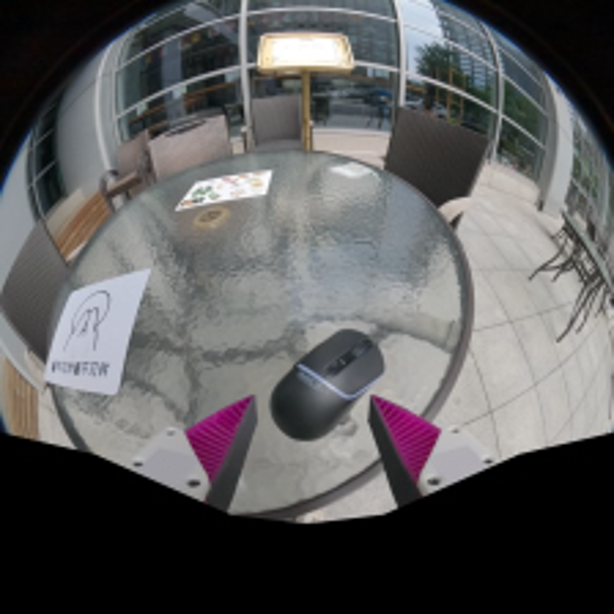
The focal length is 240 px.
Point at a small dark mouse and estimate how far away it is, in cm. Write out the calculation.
Pixel: (327, 382)
Endpoints: (300, 359), (349, 408)
Size in the image = sqrt((349 - 300)^2 + (408 - 359)^2) = 69 px
Actual size: about 5.6 cm
Distance from the camera = focal length * actual size / size in the image = 240 * 5.6 / 69 = 19.5 cm
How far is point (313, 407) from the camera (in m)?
0.17
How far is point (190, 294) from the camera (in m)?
0.29
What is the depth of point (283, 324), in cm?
26.0
